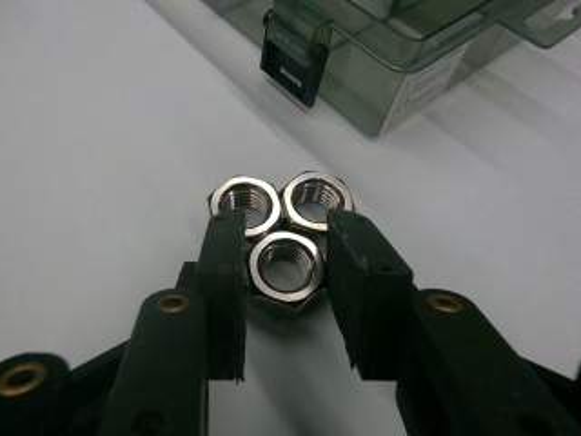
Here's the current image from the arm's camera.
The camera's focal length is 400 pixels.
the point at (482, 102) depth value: 16.2 cm
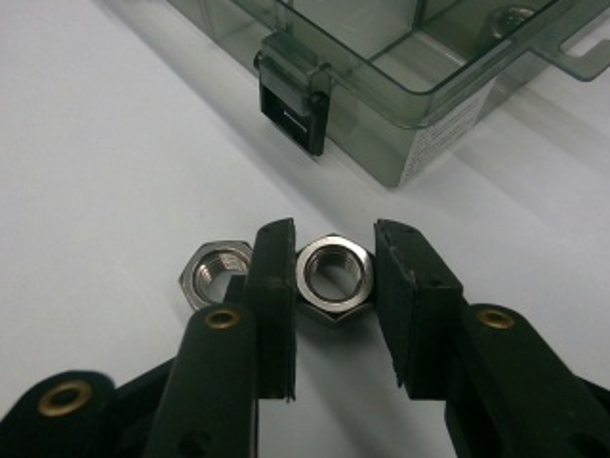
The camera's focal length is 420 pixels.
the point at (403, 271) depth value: 7.4 cm
